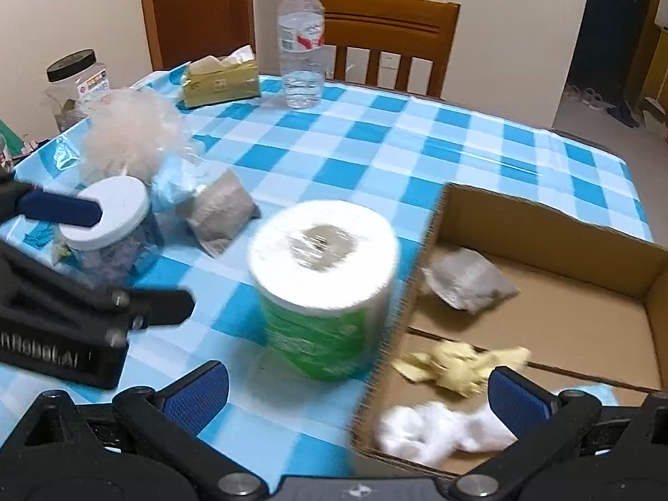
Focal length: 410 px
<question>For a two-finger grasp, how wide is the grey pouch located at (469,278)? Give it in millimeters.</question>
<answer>58 mm wide.</answer>
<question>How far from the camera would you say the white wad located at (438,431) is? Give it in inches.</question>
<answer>It's about 9.5 in away.</answer>
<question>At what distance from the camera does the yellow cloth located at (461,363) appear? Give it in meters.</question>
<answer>0.283 m, roughly.</answer>
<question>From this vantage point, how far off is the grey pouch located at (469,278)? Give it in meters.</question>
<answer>Roughly 0.322 m from the viewpoint.</answer>
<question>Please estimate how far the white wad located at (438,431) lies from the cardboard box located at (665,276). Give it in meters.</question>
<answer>I'd say 0.290 m.</answer>
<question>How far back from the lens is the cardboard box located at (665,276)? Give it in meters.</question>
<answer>Roughly 0.324 m.</answer>
